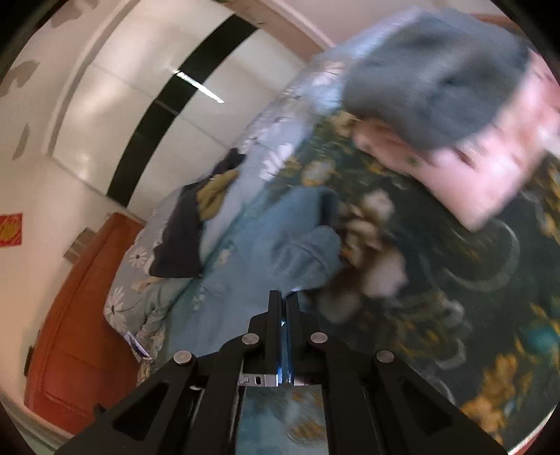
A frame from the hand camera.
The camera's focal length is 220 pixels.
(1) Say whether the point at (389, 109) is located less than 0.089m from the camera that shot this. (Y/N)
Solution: N
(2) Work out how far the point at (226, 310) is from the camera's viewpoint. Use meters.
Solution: Its depth is about 0.397m.
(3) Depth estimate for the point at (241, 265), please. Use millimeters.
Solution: It's about 437mm away.
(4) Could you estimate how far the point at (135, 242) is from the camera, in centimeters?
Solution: 118.1cm.
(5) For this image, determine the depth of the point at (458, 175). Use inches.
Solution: That's 4.5in.
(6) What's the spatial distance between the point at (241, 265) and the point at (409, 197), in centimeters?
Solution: I get 33.8cm.
